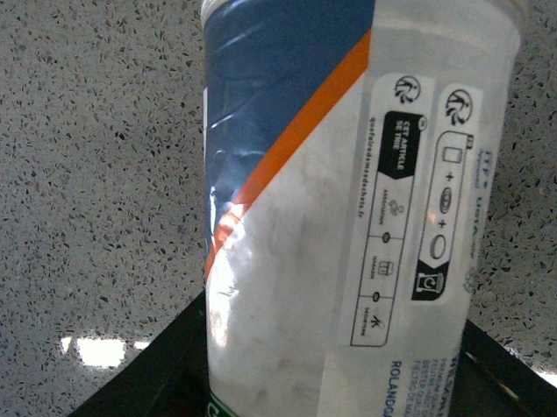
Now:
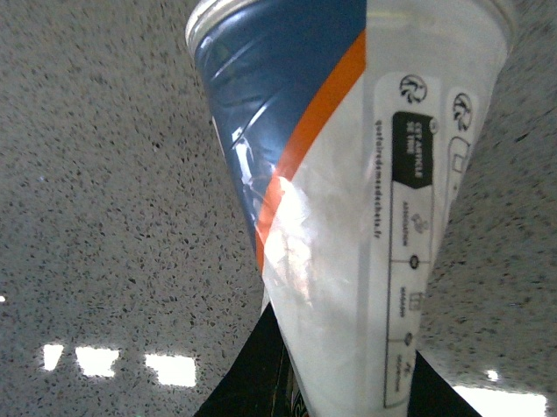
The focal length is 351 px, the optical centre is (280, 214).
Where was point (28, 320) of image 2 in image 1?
out of view
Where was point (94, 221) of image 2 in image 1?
[55, 230]
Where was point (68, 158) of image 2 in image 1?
[20, 156]
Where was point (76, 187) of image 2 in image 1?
[32, 191]
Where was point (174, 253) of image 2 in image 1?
[150, 266]
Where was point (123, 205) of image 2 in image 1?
[87, 210]
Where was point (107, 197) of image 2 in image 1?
[68, 201]
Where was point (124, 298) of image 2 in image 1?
[97, 319]
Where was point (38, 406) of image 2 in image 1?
out of view
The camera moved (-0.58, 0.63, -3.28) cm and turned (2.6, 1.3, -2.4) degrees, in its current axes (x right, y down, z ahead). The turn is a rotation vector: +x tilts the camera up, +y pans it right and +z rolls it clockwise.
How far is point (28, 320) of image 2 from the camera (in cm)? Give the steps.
In image 1: out of view, so can't triangulate
Estimated depth ≈ 20.1 cm
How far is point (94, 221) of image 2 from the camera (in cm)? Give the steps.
In image 1: (55, 230)
Lens distortion: small
Corrected for the turn = (55, 230) rotated by (-2.6, -1.3, 2.4) degrees = (42, 237)
Parallax in x = 42 - 94 = -52 px
Pixels from centre = 42 - 280 = -238 px
Depth = (focal length * move right - pixels from centre * move ahead) / parallax = (351 * (-0.58) - (-238) * (-3.28)) / (-52) = (-203.58 - 780.64) / (-52) = -984.22 / (-52) = 18.9 cm
